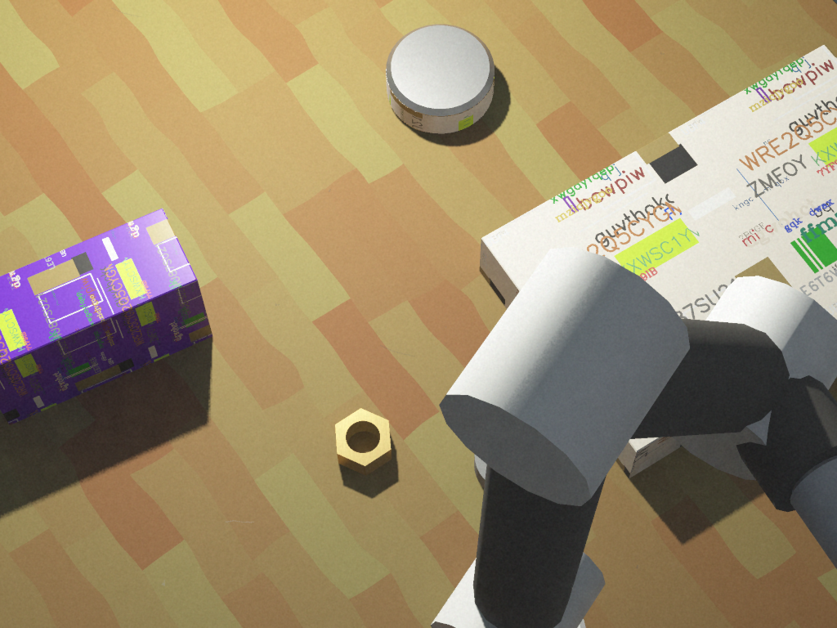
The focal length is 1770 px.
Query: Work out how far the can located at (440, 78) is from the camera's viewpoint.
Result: Roughly 1.37 m.
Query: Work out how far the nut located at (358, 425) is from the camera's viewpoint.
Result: Roughly 1.27 m.
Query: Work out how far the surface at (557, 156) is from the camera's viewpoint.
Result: Roughly 1.38 m.
